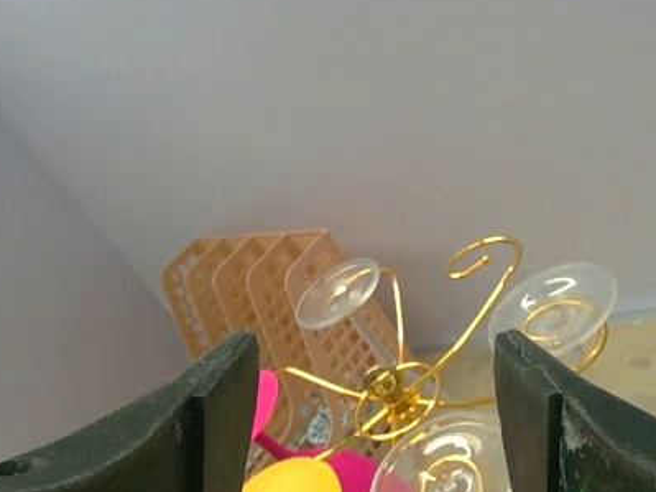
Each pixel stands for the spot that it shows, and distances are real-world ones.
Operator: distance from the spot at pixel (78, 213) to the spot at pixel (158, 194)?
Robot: Around 6.4 inches, point to point.
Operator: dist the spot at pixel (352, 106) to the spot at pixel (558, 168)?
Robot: Straight line: 9.6 inches.
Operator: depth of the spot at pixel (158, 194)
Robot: 38.2 inches from the camera.
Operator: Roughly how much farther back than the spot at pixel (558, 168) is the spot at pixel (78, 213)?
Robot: 13.3 inches farther.
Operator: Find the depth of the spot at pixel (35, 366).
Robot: Looks like 37.1 inches.
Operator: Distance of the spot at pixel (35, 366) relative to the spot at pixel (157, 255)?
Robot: ~9.5 inches
